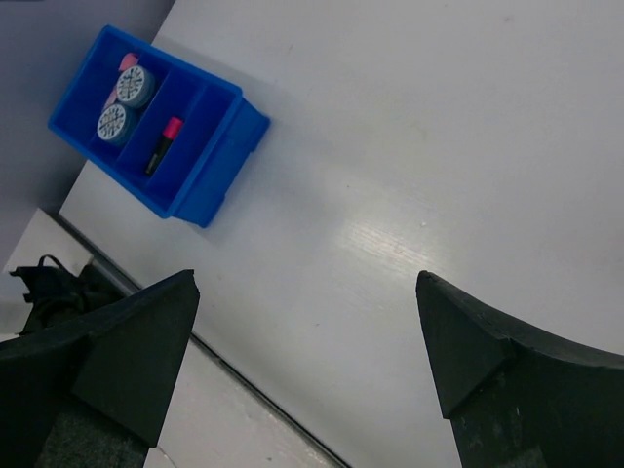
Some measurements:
Seen from the camera, the surface at column 186, row 101 lies at a depth of 0.63 m.
In the comparison between the surface at column 155, row 28 and the surface at column 191, row 404, the closer to the camera is the surface at column 191, row 404.
From the surface at column 155, row 28 to the surface at column 186, row 101 it is 0.24 m.
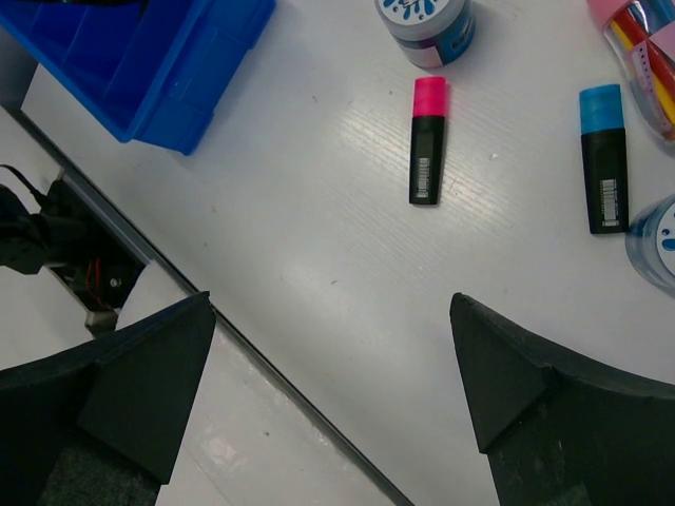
Seen from the camera, the surface at column 178, row 167 lies at a depth of 0.47 m.
In the comparison between the surface at column 17, row 161 and the surface at column 590, row 466, the closer to the camera is the surface at column 590, row 466.
From the surface at column 121, row 341 to the surface at column 628, row 364 it is 0.33 m.
